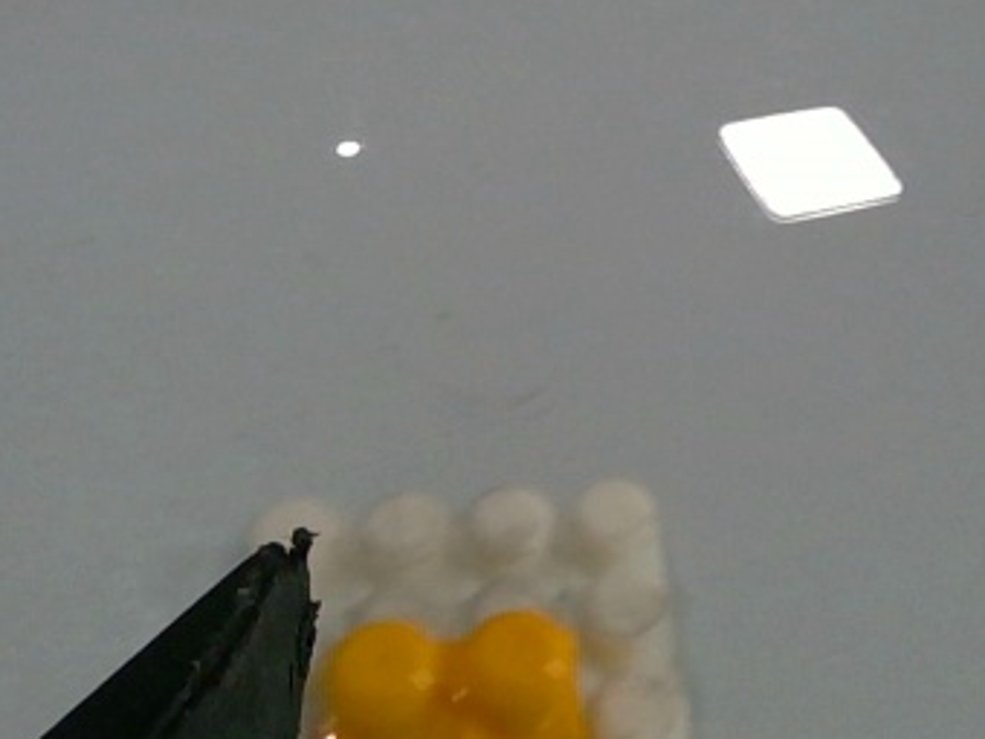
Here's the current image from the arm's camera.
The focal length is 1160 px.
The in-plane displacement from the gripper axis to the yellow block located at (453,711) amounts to 5.2 cm left and 14.1 cm down.
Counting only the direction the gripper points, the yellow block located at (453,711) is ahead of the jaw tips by 9.6 cm.
